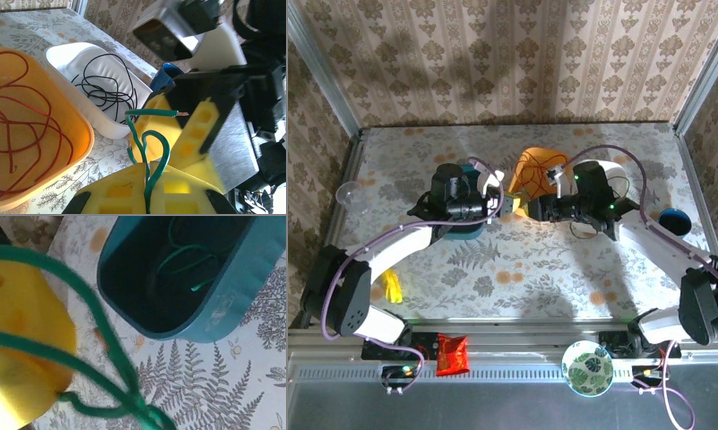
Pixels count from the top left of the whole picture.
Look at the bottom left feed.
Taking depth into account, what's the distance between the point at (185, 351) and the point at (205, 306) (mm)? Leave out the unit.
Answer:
98
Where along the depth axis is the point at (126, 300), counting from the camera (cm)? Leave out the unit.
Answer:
36.3
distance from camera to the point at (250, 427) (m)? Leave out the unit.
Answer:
0.274
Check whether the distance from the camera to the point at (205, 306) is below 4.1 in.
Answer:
no
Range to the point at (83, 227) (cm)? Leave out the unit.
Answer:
56.7
